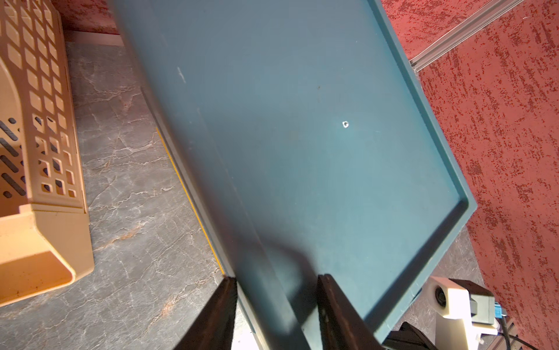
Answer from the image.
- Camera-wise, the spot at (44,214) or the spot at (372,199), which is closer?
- Between the spot at (372,199) and the spot at (44,214), the nearer to the camera turns out to be the spot at (372,199).
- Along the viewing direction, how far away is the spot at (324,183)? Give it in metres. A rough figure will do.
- The image puts the spot at (324,183) at a depth of 0.11 m.
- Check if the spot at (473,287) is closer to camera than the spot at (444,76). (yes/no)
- yes
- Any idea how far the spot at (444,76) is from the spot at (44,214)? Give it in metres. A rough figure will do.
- Going straight from the spot at (444,76) to the spot at (44,214) covers 0.87 m.
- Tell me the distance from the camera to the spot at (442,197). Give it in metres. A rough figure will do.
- The depth at the spot at (442,197) is 0.15 m.
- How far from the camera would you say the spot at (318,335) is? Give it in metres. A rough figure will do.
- Along the camera's viewing axis, the spot at (318,335) is 0.09 m out.
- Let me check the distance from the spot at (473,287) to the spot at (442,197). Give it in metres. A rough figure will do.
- Straight-line distance, the spot at (473,287) to the spot at (442,197): 0.14 m.
